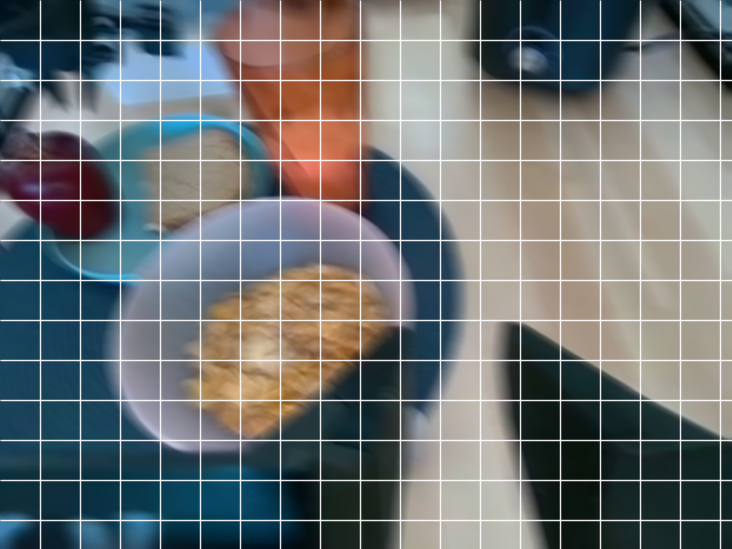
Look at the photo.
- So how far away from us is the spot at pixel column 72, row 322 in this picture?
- 38.7cm
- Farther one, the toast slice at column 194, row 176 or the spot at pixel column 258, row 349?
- The toast slice at column 194, row 176
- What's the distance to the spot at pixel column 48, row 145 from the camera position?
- 37.9cm
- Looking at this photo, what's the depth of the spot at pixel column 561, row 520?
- 7.2cm
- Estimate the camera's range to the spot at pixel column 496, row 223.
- 39.4cm
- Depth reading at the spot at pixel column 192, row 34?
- 49.5cm
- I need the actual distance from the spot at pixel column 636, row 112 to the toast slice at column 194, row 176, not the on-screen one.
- 41.5cm
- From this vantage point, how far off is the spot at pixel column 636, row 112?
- 45.1cm
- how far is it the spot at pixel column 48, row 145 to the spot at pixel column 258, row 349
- 23.2cm
